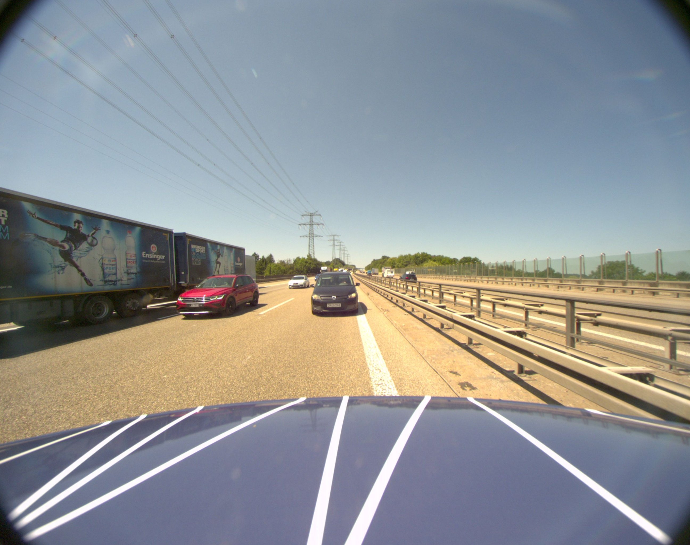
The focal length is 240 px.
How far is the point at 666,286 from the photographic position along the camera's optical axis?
17.9 m

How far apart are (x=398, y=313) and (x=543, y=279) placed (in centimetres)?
2971

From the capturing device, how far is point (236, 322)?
348 inches

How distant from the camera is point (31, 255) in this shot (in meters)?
6.63

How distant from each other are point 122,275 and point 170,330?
380cm

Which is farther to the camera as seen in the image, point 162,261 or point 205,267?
point 205,267

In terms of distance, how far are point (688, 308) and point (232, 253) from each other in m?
27.3

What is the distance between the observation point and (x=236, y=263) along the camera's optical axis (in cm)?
1899

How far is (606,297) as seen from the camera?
61.7ft

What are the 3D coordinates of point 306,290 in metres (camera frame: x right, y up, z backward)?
(-3.88, -1.51, -23.43)

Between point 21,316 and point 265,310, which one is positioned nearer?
point 21,316

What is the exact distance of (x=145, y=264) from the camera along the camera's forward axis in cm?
1039

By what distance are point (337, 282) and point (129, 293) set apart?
8.38 metres

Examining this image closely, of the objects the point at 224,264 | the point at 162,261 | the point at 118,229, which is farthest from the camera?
the point at 224,264

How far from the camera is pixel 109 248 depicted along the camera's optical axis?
28.9 ft

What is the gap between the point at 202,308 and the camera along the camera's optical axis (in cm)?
907

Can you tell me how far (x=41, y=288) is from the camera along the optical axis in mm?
6812

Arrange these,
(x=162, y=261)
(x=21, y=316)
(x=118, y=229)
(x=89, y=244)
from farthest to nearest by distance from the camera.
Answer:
(x=162, y=261)
(x=118, y=229)
(x=89, y=244)
(x=21, y=316)

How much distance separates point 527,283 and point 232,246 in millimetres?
33679

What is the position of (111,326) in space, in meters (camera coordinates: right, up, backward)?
(-8.39, -1.82, -8.67)

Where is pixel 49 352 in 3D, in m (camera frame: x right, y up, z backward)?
(-7.07, -1.83, -5.77)

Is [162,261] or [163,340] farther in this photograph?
[162,261]

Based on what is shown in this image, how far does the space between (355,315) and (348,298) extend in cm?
67
